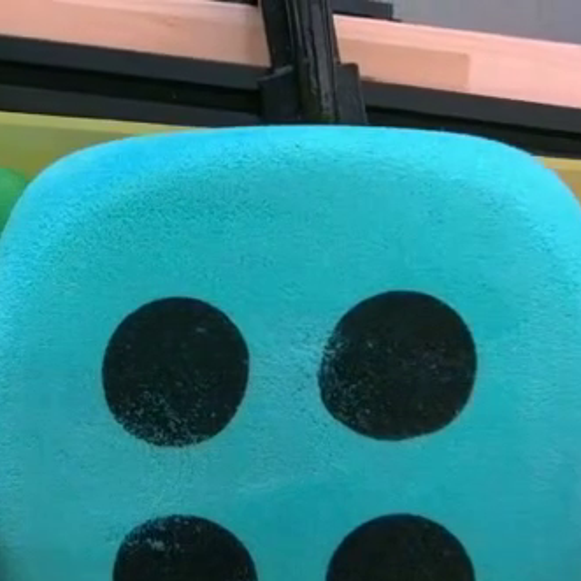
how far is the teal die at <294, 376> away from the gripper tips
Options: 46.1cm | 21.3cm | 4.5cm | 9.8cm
4.5cm

